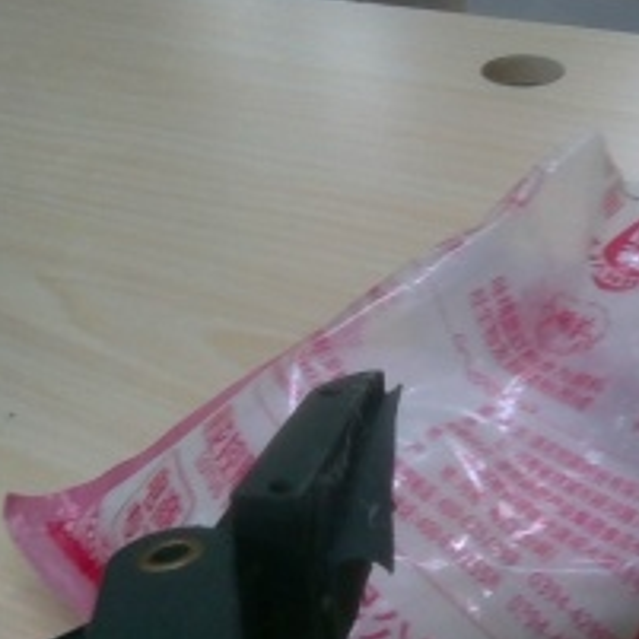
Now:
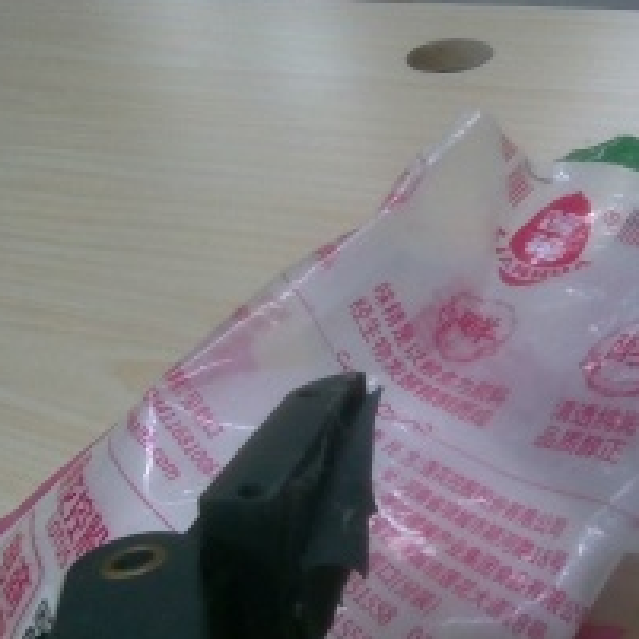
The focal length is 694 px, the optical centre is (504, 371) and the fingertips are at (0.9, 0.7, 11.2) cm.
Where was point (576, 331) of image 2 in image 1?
out of view
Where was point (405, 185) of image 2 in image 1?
[524, 192]
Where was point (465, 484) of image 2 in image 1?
[571, 458]
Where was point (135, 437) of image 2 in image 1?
[283, 389]
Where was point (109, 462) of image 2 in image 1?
[259, 410]
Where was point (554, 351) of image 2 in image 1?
out of view
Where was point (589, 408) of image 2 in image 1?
out of view
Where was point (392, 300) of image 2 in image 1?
[505, 293]
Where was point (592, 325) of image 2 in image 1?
out of view
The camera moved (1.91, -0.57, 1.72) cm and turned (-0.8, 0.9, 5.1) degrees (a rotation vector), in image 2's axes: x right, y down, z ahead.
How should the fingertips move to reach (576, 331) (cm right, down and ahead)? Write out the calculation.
Match in image 1: out of view, so can't triangulate
Depth ≈ 13.8 cm
Right of the camera = (x - centre x) · depth / focal length = (576 - 504) · 13.8 / 694 = 1.4 cm
Down from the camera = (y - centre y) · depth / focal length = (331 - 371) · 13.8 / 694 = -0.8 cm
From the fingertips = (right, down, depth) - fingertips = (1.4, -0.8, 13.8) - (0.9, 0.7, 11.2) = (0.5, -1.5, 2.6) cm
Is that point where the fingertips would close? no
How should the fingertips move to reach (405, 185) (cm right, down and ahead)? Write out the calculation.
Match in image 1: (524, 192)
Lens distortion: small
Corrected for the turn = (524, 192) rotated by (0.8, -0.9, -5.1) degrees = (497, 181)
Parallax in x = 497 - 405 = 92 px
Pixels from centre = 497 - 504 = -7 px
Depth = (focal length · move right - pixels from centre · move ahead) / parallax = (694 · 1.91 - (-7) · 1.72) / 92 = (1325.54 - (-12.04)) / 92 = 1337.58 / 92 = 14.5 cm
Right of the camera = (x - centre x) · depth / focal length = (405 - 504) · 14.5 / 694 = -2.1 cm
Down from the camera = (y - centre y) · depth / focal length = (185 - 371) · 14.5 / 694 = -3.9 cm
From the fingertips = (right, down, depth) - fingertips = (-2.1, -3.9, 14.5) - (0.9, 0.7, 11.2) = (-3.0, -4.6, 3.3) cm
Is that point where the fingertips would close? no
